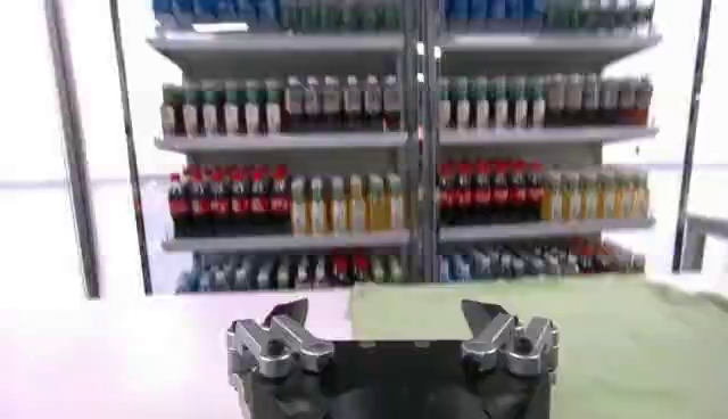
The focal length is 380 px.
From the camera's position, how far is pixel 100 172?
1.898 metres

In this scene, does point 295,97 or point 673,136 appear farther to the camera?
point 673,136

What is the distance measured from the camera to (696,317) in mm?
551

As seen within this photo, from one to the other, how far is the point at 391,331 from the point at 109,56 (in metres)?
2.044

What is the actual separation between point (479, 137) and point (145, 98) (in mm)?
1547

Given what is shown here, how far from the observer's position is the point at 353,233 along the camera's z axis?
138.9 centimetres

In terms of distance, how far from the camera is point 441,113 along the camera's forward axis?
4.539ft

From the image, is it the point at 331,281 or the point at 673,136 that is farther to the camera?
the point at 673,136

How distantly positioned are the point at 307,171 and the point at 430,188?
589mm

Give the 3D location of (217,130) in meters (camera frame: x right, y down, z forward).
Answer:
(-0.531, -0.303, 1.351)

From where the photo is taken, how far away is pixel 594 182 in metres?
1.439

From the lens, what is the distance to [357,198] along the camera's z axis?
1378 millimetres

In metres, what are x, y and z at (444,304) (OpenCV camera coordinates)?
(0.129, 0.146, 0.610)

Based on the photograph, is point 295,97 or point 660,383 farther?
point 295,97

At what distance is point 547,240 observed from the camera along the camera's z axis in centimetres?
166.2

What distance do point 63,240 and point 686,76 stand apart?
3450 millimetres

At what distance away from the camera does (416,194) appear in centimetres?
131.8
